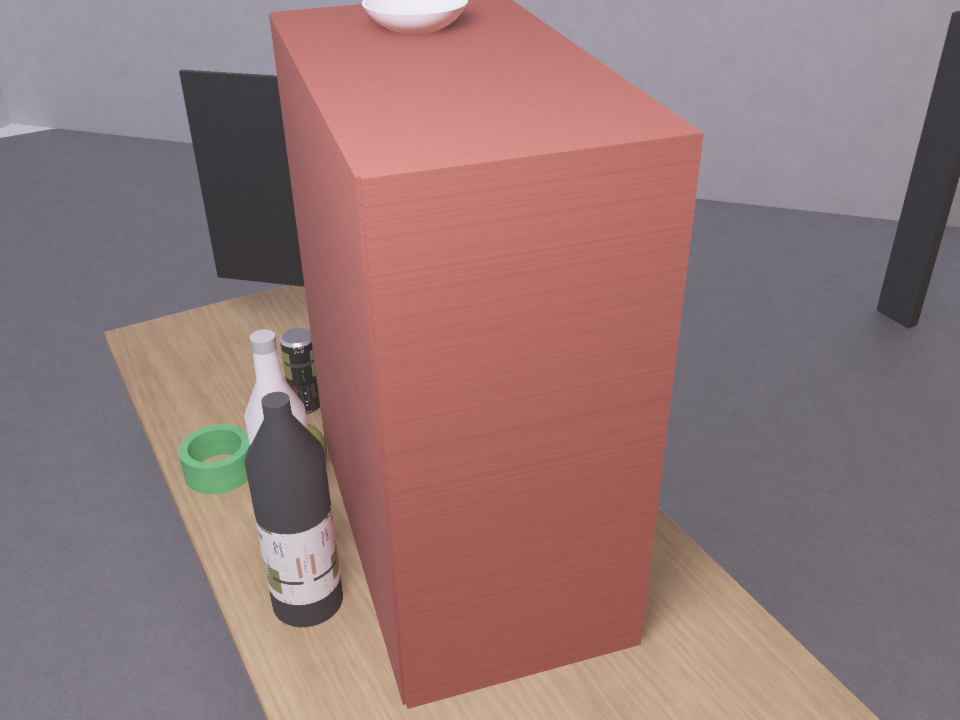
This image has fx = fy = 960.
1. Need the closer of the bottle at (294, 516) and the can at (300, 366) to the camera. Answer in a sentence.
The bottle is nearer the lens.
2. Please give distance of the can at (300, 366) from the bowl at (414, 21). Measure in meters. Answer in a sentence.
That's roughly 0.62 meters.
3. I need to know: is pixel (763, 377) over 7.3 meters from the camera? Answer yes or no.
No
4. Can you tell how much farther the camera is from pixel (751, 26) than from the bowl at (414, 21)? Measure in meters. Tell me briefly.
Around 2.78 meters deeper.
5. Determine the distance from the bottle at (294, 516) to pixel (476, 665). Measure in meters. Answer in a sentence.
They're about 0.26 meters apart.
